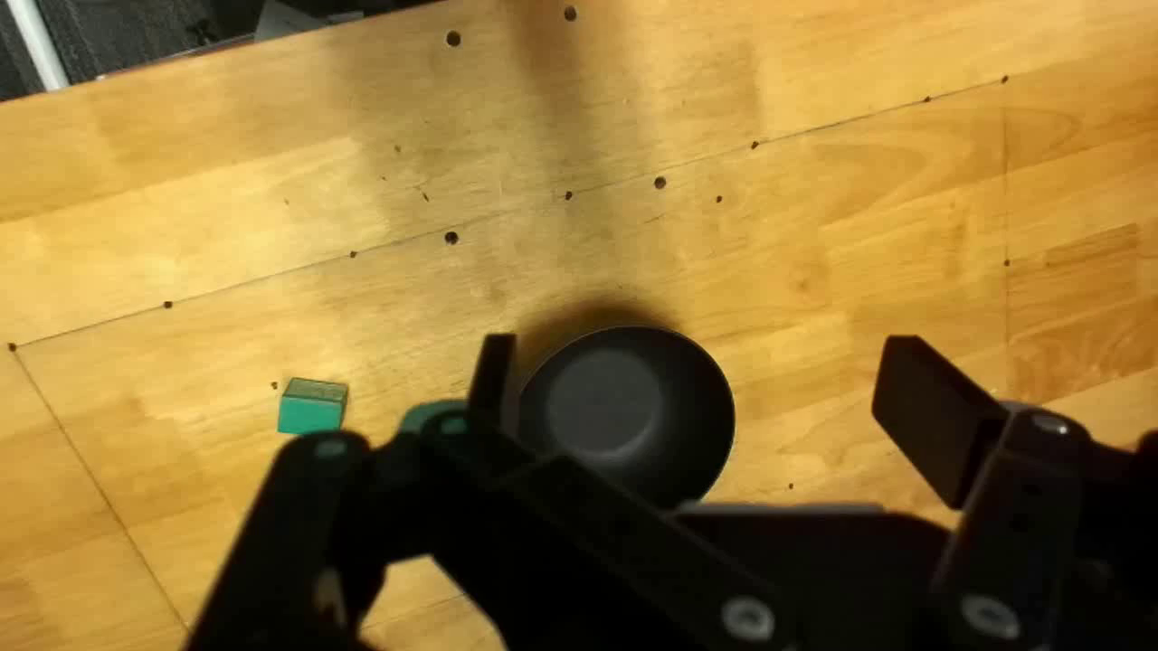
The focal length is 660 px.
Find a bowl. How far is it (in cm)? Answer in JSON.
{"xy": [606, 402], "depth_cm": 52.8}
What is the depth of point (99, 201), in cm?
43.5
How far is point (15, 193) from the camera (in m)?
0.427
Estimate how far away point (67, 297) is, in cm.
44.7
